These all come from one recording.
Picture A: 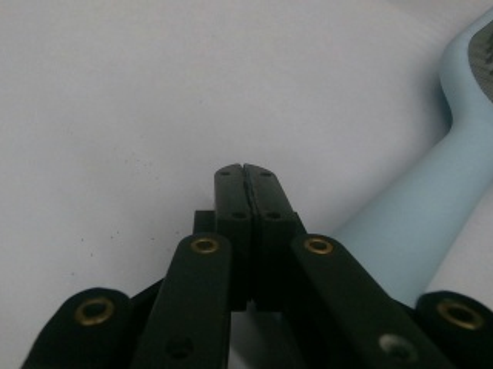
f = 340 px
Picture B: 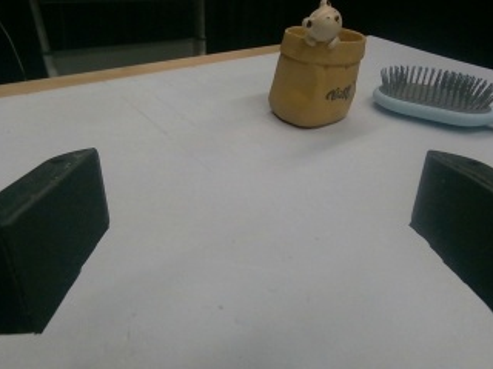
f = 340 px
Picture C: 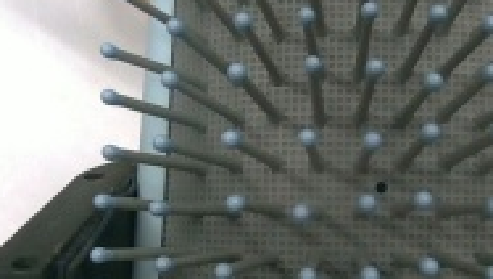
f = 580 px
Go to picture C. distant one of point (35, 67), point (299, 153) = Point (35, 67).
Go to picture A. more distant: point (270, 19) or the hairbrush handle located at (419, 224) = Point (270, 19).
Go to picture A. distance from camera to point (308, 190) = 12.5 cm.
